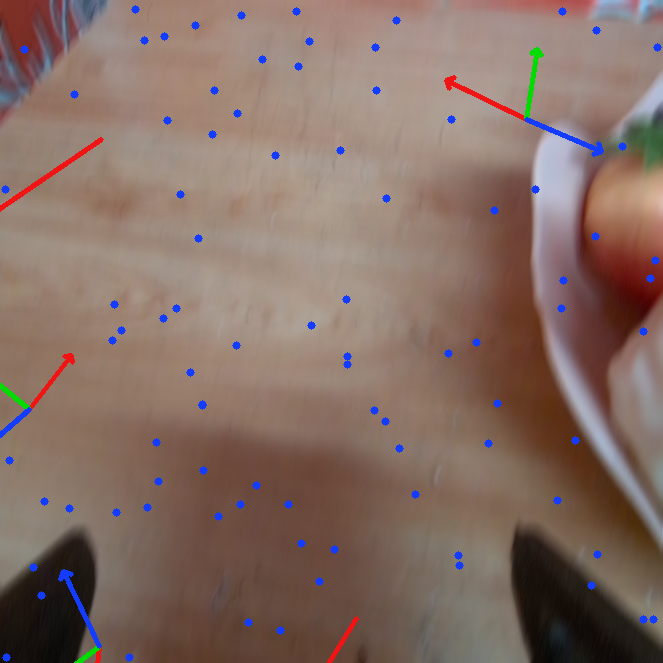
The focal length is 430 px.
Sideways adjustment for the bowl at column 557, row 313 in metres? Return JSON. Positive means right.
{"right_m": 0.082}
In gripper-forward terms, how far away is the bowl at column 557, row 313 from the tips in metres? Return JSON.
{"answer_m": 0.057}
